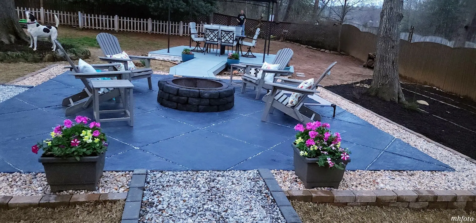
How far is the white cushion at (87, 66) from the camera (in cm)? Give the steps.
Endpoints: (78, 60), (97, 71)
True span ≈ 26.7 cm
Span in pixels = √((97 − 78)² + (71 − 60)²) = 22 px
Focal length ≈ 310 px
Distance = focal length × true span ÷ span in pixels = 310 × 26.7 ÷ 22 = 376.2 cm
